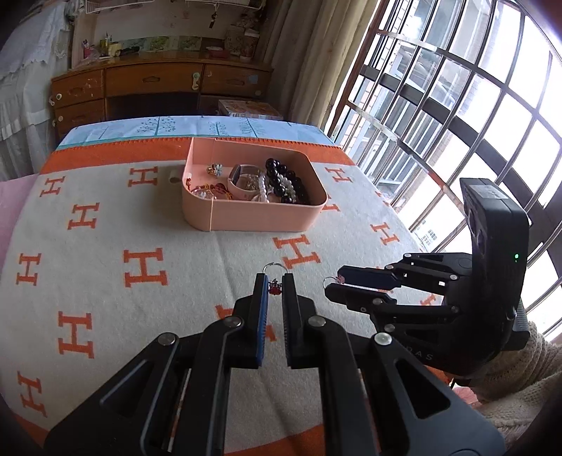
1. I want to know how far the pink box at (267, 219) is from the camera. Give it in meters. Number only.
0.249
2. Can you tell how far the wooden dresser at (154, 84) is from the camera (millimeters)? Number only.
754
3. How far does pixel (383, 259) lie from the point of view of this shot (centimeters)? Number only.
29.1
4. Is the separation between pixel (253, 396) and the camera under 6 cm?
no
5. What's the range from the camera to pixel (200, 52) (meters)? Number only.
1.007
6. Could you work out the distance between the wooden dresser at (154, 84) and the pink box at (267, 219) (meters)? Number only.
0.992
